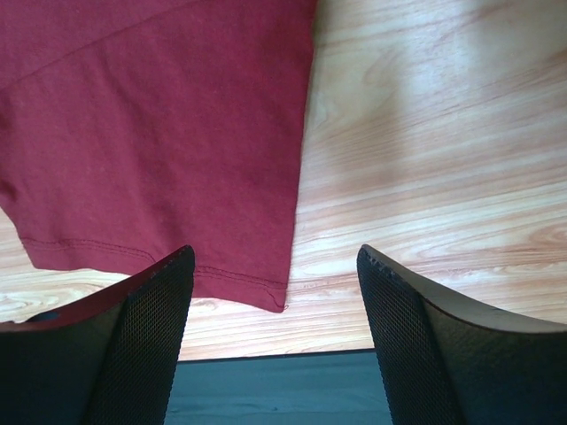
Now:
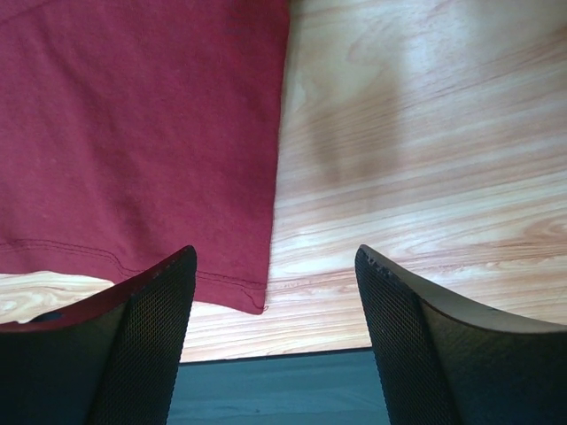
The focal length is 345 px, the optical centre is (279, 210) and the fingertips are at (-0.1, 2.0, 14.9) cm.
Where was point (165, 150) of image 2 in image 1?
[200, 161]
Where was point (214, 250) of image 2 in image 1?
[240, 251]
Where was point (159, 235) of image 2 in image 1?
[191, 237]
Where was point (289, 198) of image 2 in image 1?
[310, 204]
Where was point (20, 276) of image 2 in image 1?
[65, 273]
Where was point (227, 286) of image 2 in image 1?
[251, 285]
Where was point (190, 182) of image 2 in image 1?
[221, 189]
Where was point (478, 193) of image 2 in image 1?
[485, 201]
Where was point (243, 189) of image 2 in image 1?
[268, 196]
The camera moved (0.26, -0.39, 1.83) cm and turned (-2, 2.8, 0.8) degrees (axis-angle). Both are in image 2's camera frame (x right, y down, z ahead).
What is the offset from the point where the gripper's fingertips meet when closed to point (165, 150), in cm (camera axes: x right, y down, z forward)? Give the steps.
In image 1: (200, 161)
Lens distortion: small
With the camera's turn undone = (200, 161) rotated by (2, -2.8, -0.8) degrees = (181, 149)
Disparity in x = 181 - 165 = 16 px
Pixels from centre = 181 - 279 = -98 px
Depth = (focal length × move right - pixels from centre × move ahead) / disparity = (345 × 0.26 - (-98) × 1.83) / 16 = (89.7 - (-179.34)) / 16 = 269.04 / 16 = 16.8 cm
Right of the camera = (x - centre x) × depth / focal length = (165 - 279) × 16.8 / 345 = -5.6 cm
Down from the camera = (y - centre y) × depth / focal length = (150 - 210) × 16.8 / 345 = -2.9 cm
From the fingertips = (right, down, depth) - fingertips = (-5.6, -2.9, 16.8) - (-0.1, 2.0, 14.9) = (-5.5, -4.9, 1.9) cm
Is that point where the fingertips would close? no
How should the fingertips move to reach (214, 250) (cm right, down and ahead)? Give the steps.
In image 1: (240, 251)
Lens distortion: small
With the camera's turn undone = (240, 251) rotated by (2, -2.8, -0.8) degrees = (223, 240)
Disparity in y = 240 - 250 = -10 px
Pixels from centre = 240 - 210 = 30 px
Depth = (focal length × move down - pixels from centre × move ahead) / disparity = (345 × (-0.39) - 30 × 1.83) / (-10) = (-134.55 - 54.9) / (-10) = -189.45 / (-10) = 18.9 cm
Right of the camera = (x - centre x) × depth / focal length = (214 - 279) × 18.9 / 345 = -3.6 cm
Down from the camera = (y - centre y) × depth / focal length = (250 - 210) × 18.9 / 345 = 2.2 cm
From the fingertips = (right, down, depth) - fingertips = (-3.6, 2.2, 18.9) - (-0.1, 2.0, 14.9) = (-3.5, 0.2, 4.0) cm
Is that point where the fingertips would close? no
